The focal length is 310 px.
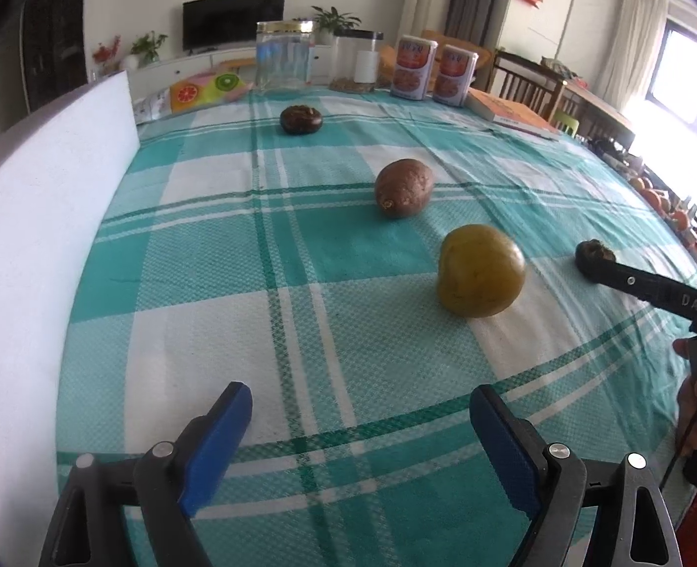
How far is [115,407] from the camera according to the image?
0.10 m

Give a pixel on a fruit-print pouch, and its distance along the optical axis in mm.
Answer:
[203, 89], 339 mm

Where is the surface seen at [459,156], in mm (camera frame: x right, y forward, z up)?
(123, 308, 145)

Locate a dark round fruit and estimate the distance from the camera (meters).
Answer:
(302,119), 0.284 meters

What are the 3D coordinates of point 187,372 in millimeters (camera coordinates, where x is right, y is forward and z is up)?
(-73, 121, -39)

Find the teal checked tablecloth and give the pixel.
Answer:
(314, 252)

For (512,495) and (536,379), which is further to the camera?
(536,379)

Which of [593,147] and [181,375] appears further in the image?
[593,147]

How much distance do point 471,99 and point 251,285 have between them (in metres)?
0.57

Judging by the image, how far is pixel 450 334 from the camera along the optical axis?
0.15 metres

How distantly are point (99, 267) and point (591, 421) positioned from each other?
316 millimetres

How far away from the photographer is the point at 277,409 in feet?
0.38

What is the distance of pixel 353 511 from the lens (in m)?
0.09

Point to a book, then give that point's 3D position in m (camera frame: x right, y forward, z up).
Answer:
(512, 112), at (0.321, 0.477, 0.347)

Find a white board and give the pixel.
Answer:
(40, 223)

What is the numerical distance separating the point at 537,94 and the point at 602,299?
2210mm

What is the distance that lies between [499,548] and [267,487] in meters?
0.10

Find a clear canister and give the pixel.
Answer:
(358, 58)

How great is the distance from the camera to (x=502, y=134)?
1.334 ft

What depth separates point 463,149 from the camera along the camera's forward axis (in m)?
0.33

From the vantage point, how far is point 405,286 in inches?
6.63

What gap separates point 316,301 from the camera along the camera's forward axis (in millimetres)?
155

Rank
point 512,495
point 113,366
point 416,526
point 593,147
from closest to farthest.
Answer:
point 512,495 → point 416,526 → point 113,366 → point 593,147
